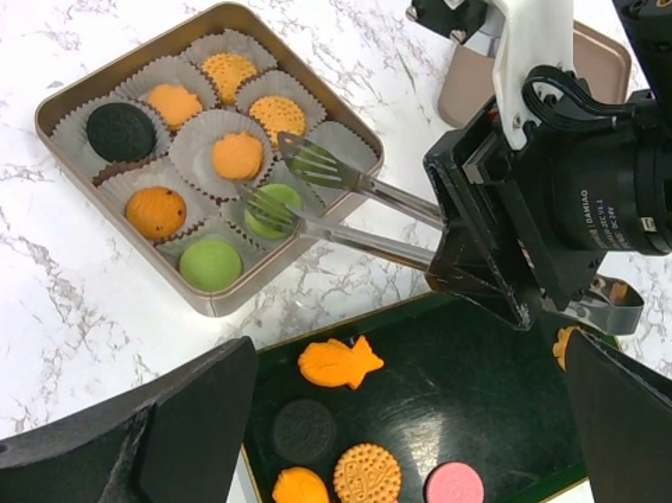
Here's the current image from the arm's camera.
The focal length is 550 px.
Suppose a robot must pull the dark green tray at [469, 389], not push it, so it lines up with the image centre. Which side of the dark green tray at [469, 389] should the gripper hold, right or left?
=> left
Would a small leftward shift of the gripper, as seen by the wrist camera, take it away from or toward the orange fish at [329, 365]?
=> toward
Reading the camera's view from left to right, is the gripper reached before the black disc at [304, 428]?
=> no
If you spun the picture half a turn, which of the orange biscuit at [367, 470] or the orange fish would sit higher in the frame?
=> the orange biscuit
